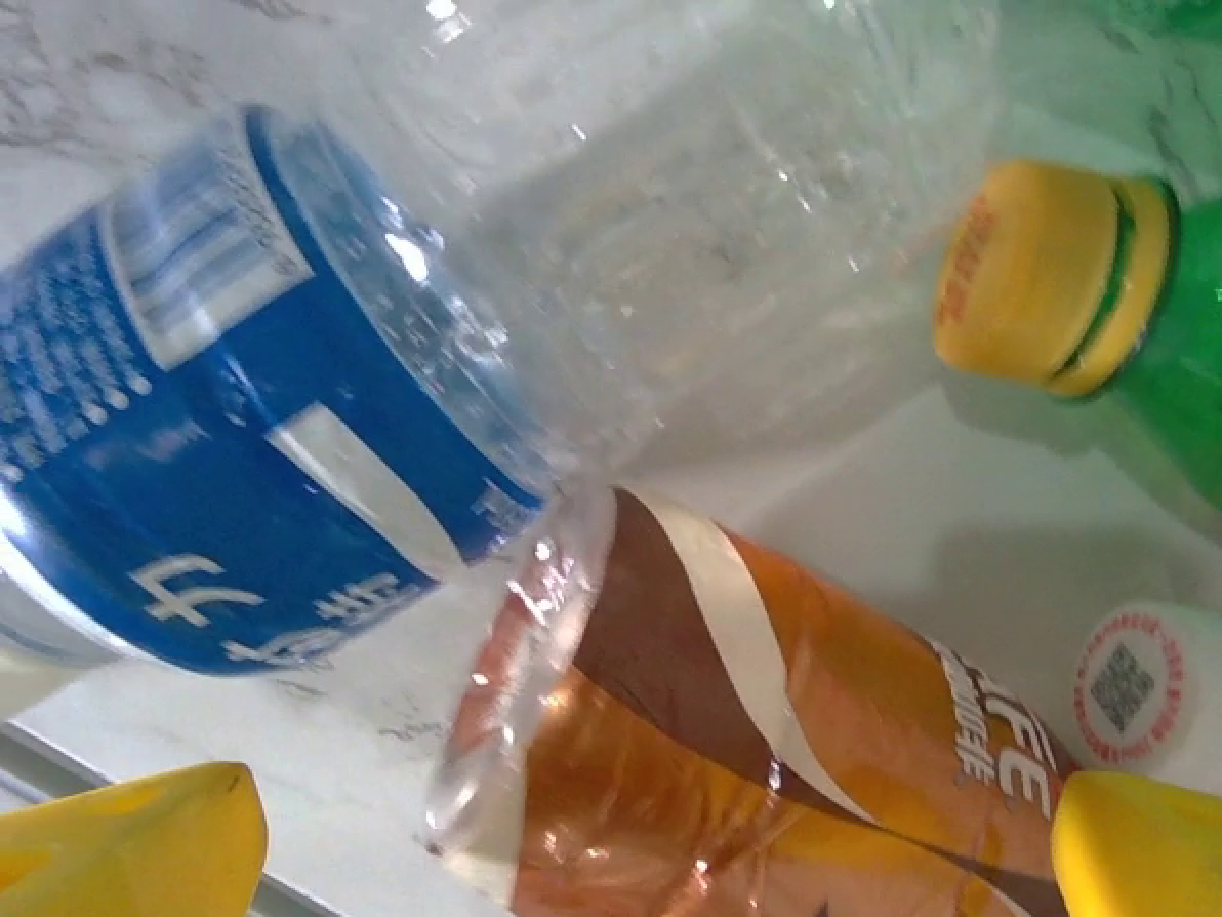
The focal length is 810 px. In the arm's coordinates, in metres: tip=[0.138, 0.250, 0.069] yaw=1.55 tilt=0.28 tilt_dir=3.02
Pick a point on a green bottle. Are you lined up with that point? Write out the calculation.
Green bottle: pixel (1087, 288)
Spot straight below the gripper: (660, 810)
Error right in the image ≈ 0.055 m
Error up in the image ≈ 0.061 m
Image right, in the arm's axes = (cos(yaw), sin(yaw)) = (cos(1.55), sin(1.55)) = (0.021, 1.000)
Image up, in the arm's axes = (-sin(yaw), cos(yaw)) = (-1.000, 0.021)
Move = error right × image right + error up × image up = 0.055 × (0.021, 1.000) + 0.061 × (-1.000, 0.021) = (-0.060, 0.056) m
Goal = tip + move = (0.138, 0.250) + (-0.060, 0.056) = (0.078, 0.306) m
Distance to move = √((-0.060)² + 0.056²) = 0.082 m
Lined up (within 0.02 m)? 0.082 ≥ 0.02, so no
